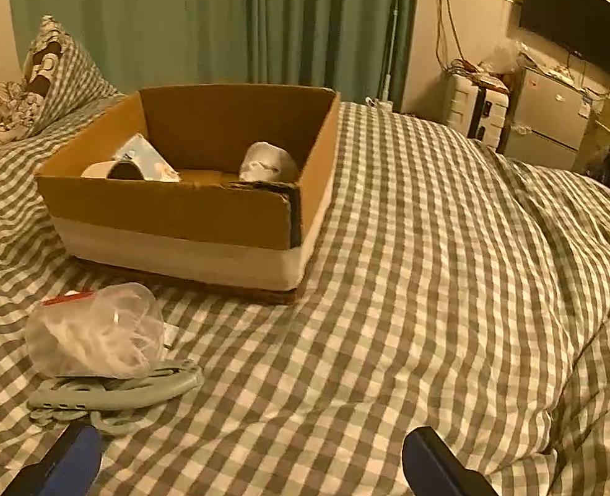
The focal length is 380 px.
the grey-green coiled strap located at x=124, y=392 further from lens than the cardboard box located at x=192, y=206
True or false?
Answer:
false
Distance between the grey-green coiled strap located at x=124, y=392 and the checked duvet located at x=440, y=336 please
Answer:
approximately 225mm
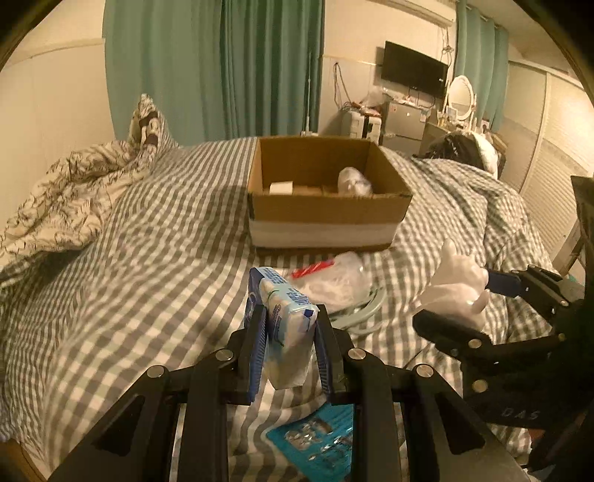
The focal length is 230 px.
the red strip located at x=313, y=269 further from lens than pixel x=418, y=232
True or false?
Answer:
false
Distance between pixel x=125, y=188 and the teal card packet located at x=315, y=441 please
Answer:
approximately 518mm
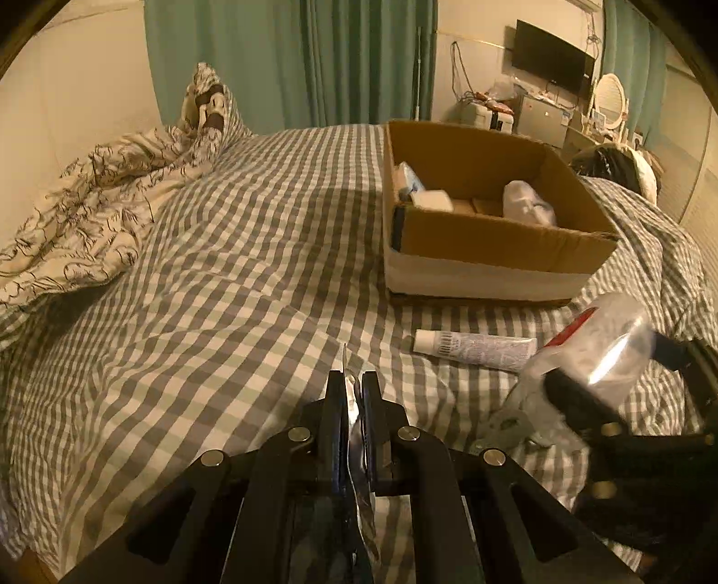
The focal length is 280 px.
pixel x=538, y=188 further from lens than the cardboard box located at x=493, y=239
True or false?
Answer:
true
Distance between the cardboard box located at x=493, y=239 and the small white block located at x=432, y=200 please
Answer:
approximately 64mm
